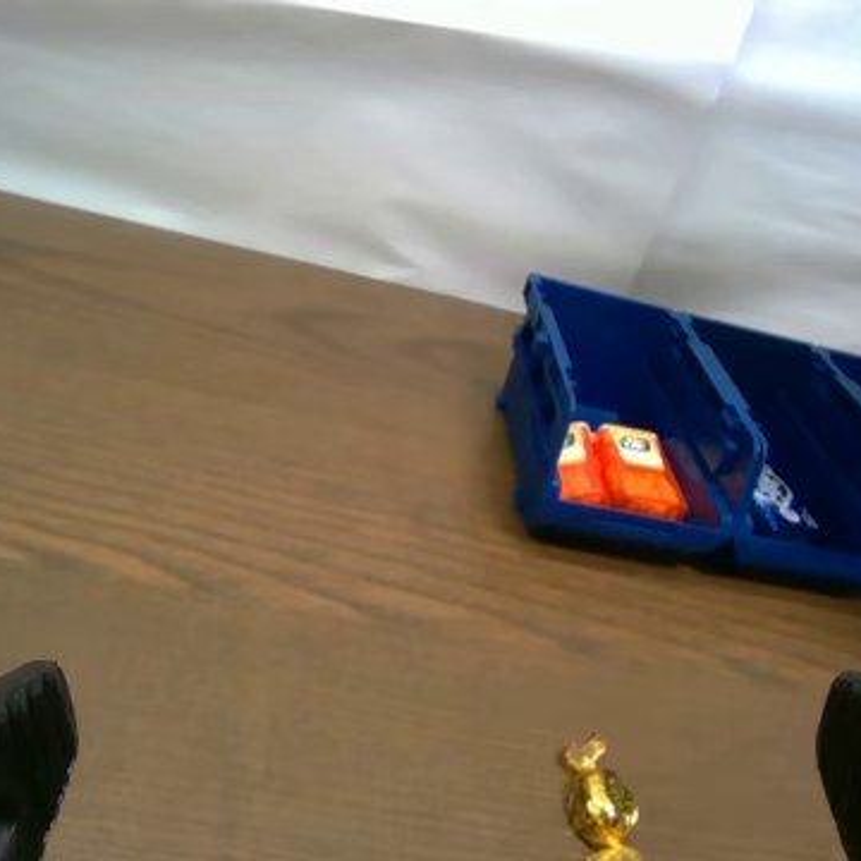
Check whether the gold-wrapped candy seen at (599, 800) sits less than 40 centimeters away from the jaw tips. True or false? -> True.
